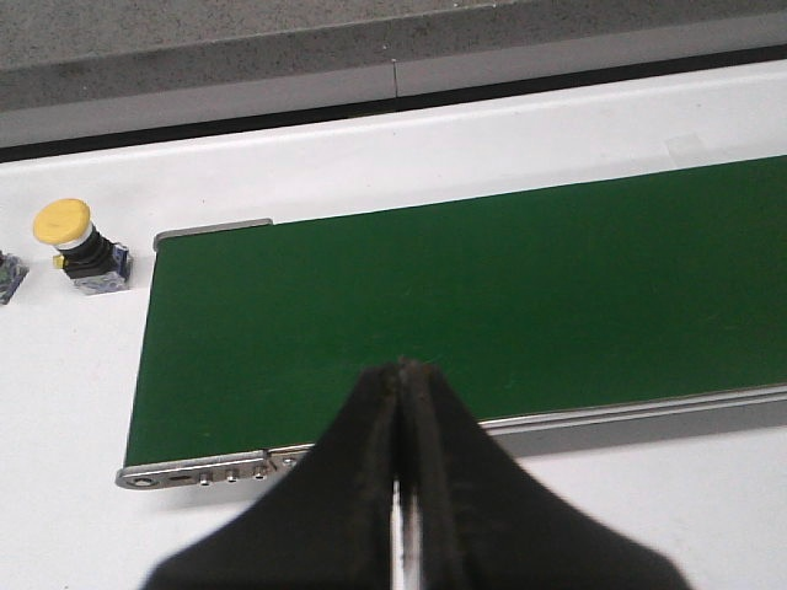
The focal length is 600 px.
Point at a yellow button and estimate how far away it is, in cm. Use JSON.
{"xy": [62, 221], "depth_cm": 40.5}
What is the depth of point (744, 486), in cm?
34.7
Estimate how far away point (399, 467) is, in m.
0.103
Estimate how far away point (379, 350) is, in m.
0.340
